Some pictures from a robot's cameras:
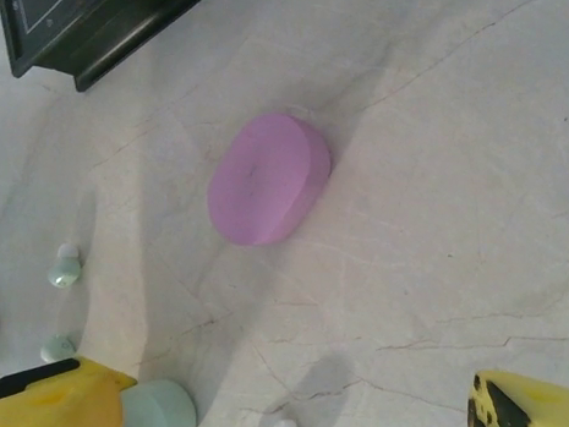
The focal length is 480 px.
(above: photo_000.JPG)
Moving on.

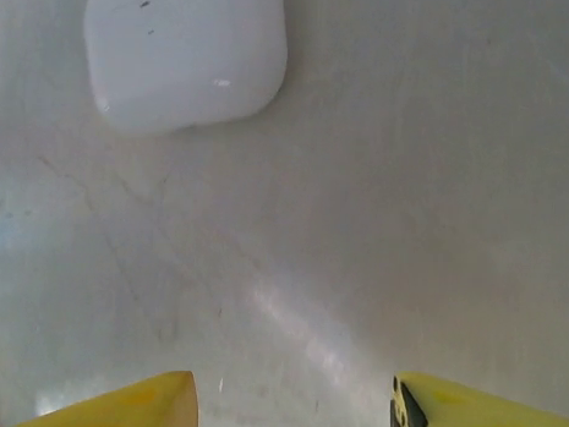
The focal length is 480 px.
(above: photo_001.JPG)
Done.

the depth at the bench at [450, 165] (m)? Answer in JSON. {"result_m": 0.105}
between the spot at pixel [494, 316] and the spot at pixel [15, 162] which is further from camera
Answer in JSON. {"result": "spot at pixel [15, 162]"}
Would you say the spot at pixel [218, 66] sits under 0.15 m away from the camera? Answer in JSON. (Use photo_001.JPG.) {"result": true}
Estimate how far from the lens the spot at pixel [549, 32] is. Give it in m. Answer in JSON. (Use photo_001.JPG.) {"result_m": 0.094}
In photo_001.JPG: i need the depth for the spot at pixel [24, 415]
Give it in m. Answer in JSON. {"result_m": 0.189}
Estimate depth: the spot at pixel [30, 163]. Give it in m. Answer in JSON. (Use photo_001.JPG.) {"result_m": 0.178}
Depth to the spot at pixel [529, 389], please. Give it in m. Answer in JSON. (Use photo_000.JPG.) {"result_m": 0.079}
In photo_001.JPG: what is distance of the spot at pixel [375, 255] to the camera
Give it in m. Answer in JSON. {"result_m": 0.115}
